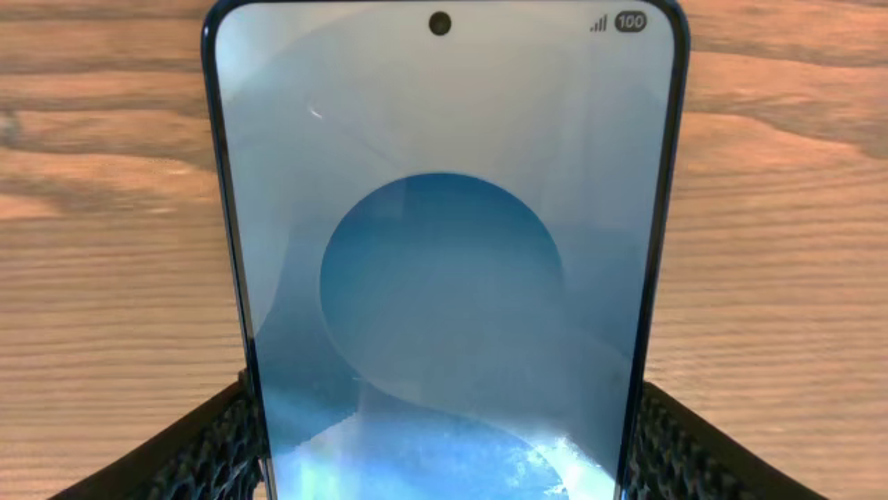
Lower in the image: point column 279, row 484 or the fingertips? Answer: Point column 279, row 484.
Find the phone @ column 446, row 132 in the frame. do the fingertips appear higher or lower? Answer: Lower.
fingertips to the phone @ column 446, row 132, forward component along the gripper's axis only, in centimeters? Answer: 0.6 centimeters.
